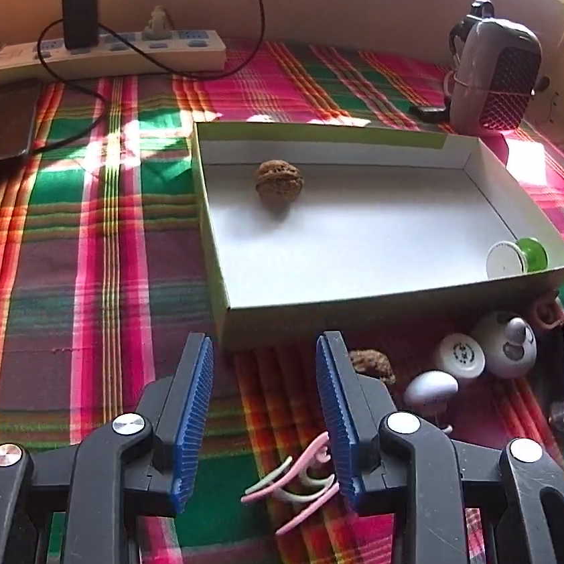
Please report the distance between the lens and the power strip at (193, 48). 39.2 centimetres
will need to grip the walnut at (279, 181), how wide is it 2.9 centimetres
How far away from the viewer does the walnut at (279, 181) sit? 24.7 centimetres
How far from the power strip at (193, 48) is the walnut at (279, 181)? 23.3 centimetres
